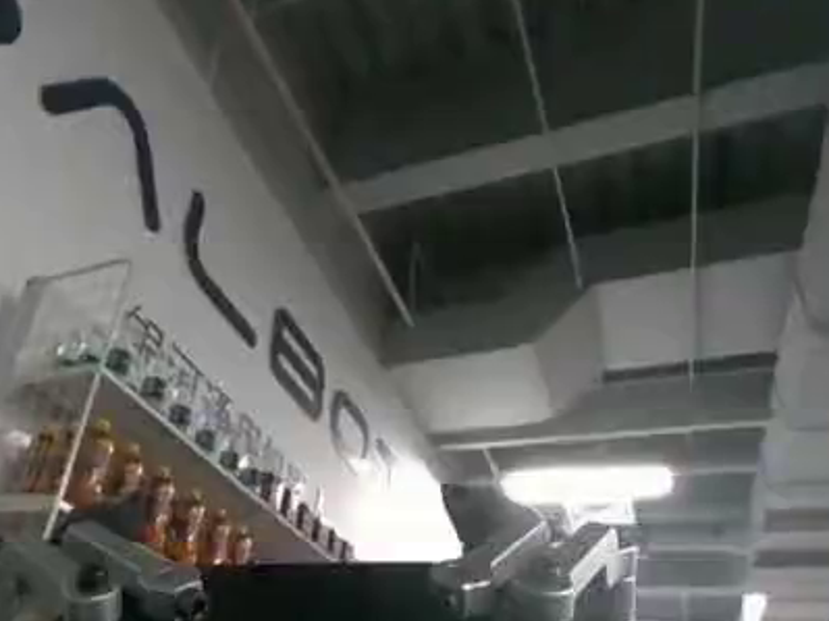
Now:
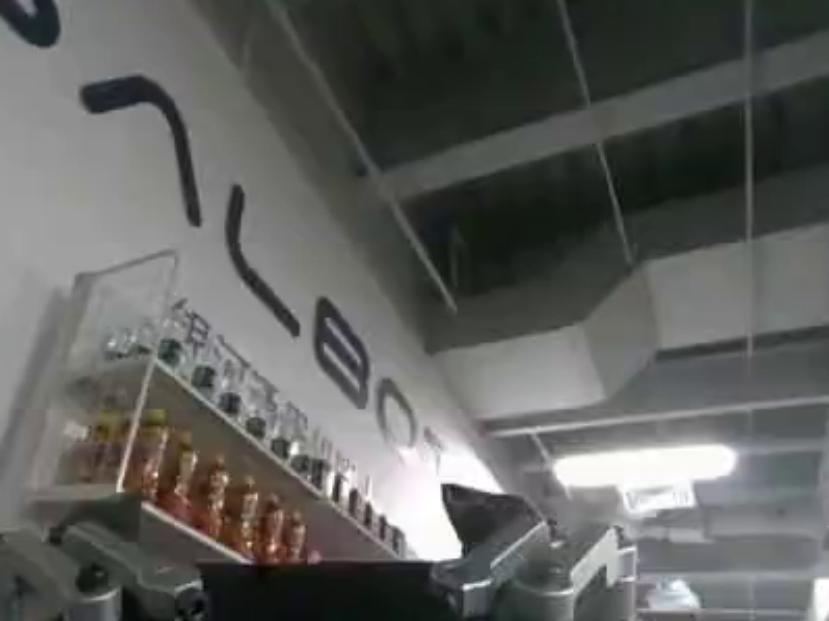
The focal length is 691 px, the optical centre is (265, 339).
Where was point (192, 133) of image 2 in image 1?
[153, 139]
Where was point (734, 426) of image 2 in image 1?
[674, 447]
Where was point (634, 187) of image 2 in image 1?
[587, 213]
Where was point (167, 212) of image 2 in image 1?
[123, 217]
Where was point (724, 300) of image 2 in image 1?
[668, 325]
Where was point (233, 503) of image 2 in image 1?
[179, 516]
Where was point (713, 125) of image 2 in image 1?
[662, 158]
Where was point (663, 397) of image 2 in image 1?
[608, 417]
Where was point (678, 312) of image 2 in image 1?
[624, 336]
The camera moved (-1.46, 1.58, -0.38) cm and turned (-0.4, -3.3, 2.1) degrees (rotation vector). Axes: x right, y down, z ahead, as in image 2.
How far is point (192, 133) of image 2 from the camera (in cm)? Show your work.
Same point in image 1: (153, 139)
Lens distortion: small
Without the rotation = (153, 139) rotated by (0.4, 3.3, -2.1) degrees = (186, 139)
Disparity in x = 186 − 192 = -6 px, too small to triangulate
Depth by eye ≈ 166.5 cm
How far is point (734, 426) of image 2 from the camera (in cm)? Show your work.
Same point in image 1: (674, 447)
Lens distortion: small
Without the rotation = (674, 447) rotated by (0.4, 3.3, -2.1) degrees = (733, 430)
Disparity in y = 430 − 426 = 4 px, too small to triangulate
Depth by eye ≈ 289.3 cm
